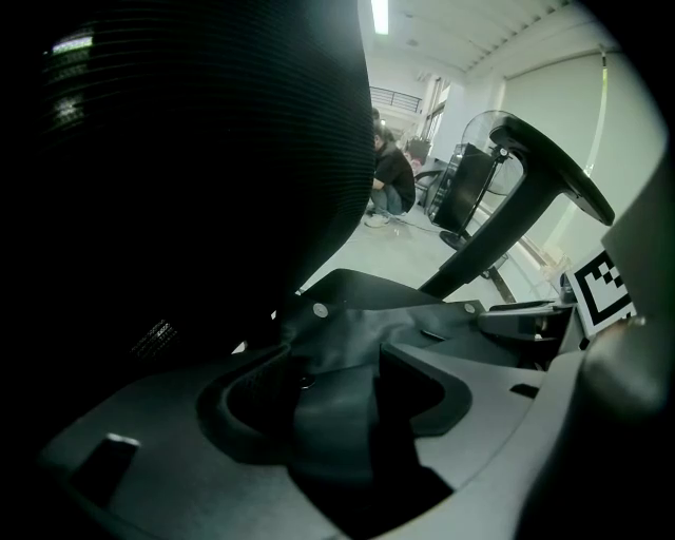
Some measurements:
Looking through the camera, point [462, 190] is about 57.2 in away.
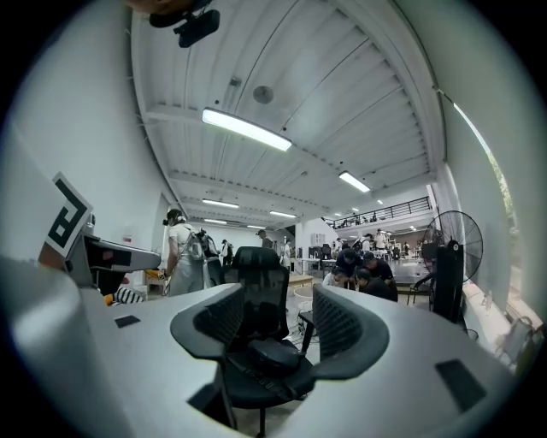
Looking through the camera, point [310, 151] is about 91.1 in away.
